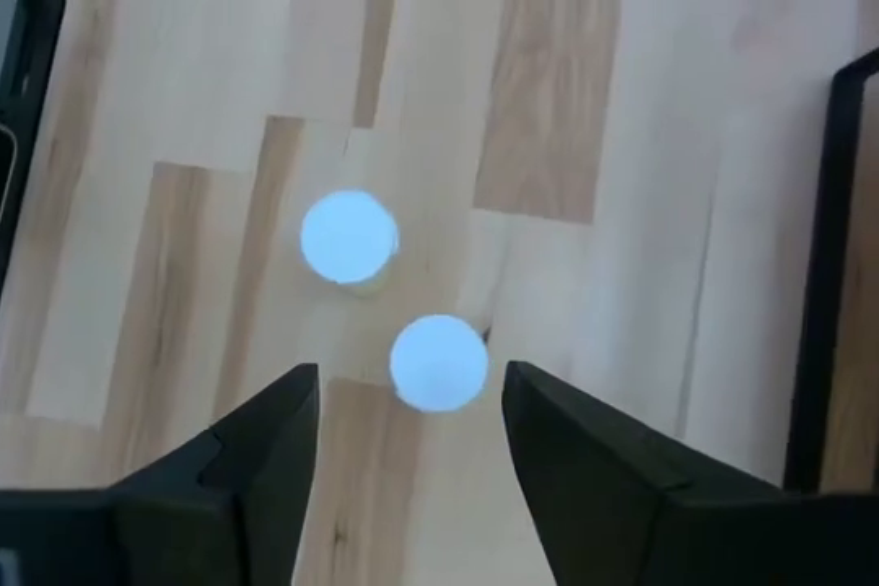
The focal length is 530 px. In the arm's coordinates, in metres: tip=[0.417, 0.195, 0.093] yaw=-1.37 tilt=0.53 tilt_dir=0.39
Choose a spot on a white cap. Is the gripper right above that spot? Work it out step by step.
White cap: pixel (440, 352)
Going straight down, the gripper lands at: (418, 385)
Offset right in the image ≈ 0.006 m
Offset up in the image ≈ 0.009 m
Image right, in the arm's axes = (cos(yaw), sin(yaw)) = (cos(-1.37), sin(-1.37)) = (0.199, -0.980)
Image up, in the arm's axes = (-sin(yaw), cos(yaw)) = (0.980, 0.199)
Move = offset right × image right + offset up × image up = 0.006 × (0.199, -0.980) + 0.009 × (0.980, 0.199) = (0.010, -0.004) m
Target = tip + move = (0.417, 0.195) + (0.010, -0.004) = (0.427, 0.191) m
Length of the move = √(0.010² + (-0.004)²) = 0.011 m
Lined up (within 0.02 m)? 0.011 < 0.02, so yes
